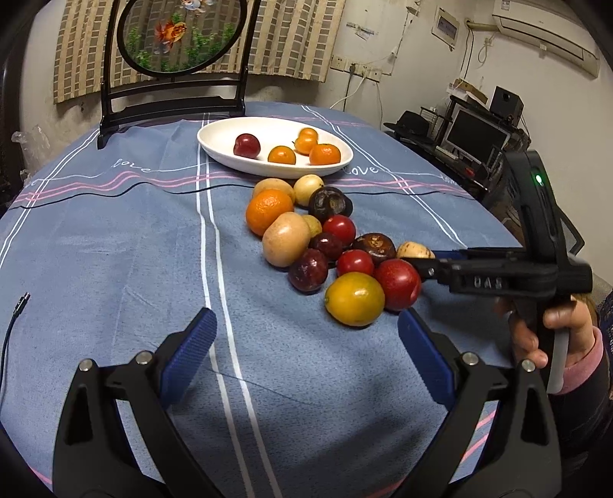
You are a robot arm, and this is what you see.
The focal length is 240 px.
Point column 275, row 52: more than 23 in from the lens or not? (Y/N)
Y

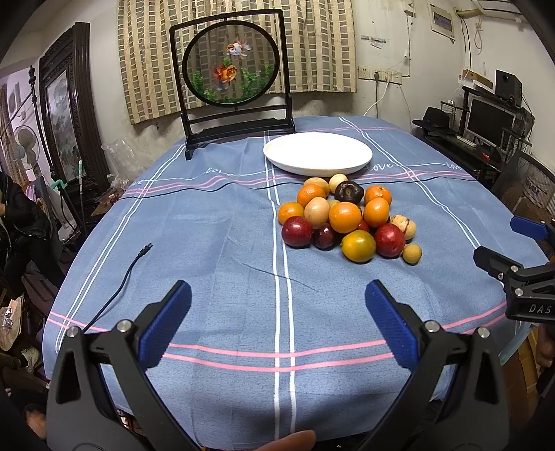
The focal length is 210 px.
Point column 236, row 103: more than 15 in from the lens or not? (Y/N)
Y

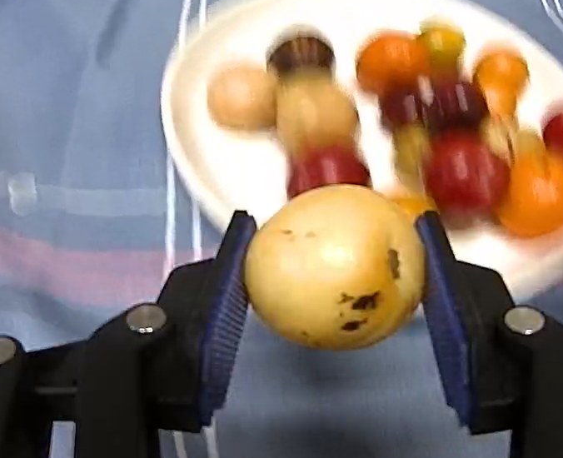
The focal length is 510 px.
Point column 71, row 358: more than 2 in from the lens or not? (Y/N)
Y

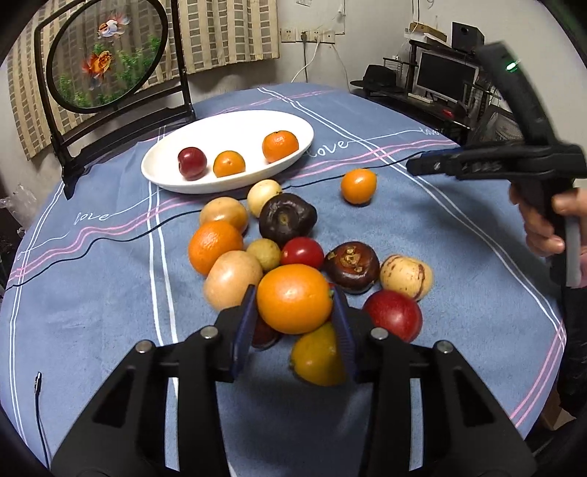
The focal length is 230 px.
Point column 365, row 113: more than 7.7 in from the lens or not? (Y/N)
Y

